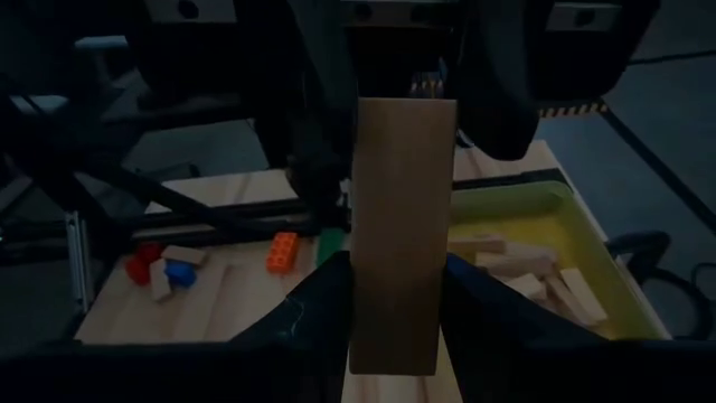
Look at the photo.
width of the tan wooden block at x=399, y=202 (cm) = 2.4
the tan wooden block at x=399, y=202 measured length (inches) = 2.9
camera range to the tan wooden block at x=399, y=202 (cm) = 9.2
